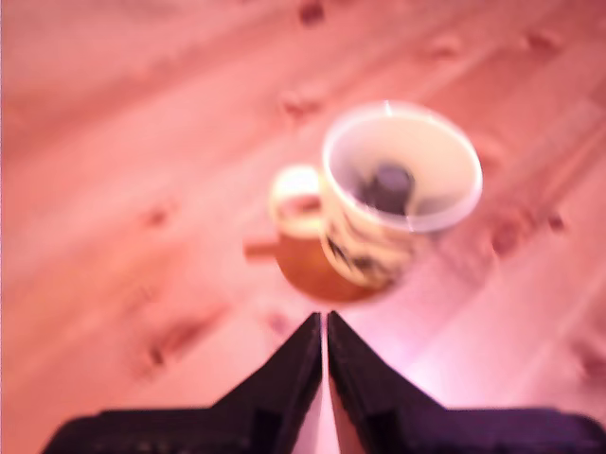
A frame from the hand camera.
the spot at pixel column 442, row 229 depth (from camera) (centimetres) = 20.8
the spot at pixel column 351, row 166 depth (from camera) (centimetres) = 26.8
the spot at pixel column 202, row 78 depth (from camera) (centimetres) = 36.9
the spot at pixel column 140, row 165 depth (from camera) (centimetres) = 31.3
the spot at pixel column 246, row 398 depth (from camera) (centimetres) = 8.0
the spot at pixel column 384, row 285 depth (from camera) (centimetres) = 27.2
